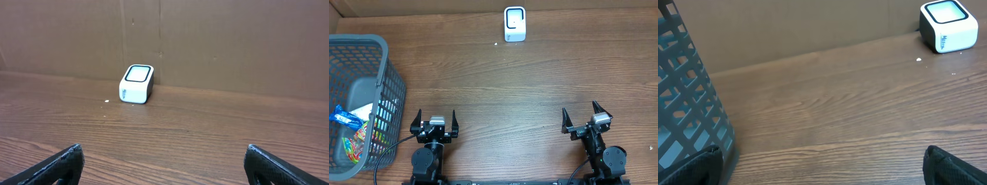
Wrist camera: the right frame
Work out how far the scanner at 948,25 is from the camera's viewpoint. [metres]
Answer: Its depth is about 0.413 m.
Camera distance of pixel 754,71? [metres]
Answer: That's 0.594 m.
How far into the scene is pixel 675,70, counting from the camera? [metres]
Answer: That's 0.193 m.
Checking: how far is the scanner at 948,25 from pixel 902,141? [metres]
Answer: My estimate is 0.301 m.
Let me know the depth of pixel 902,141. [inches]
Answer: Looks like 11.0 in.
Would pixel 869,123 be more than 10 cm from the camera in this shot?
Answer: Yes
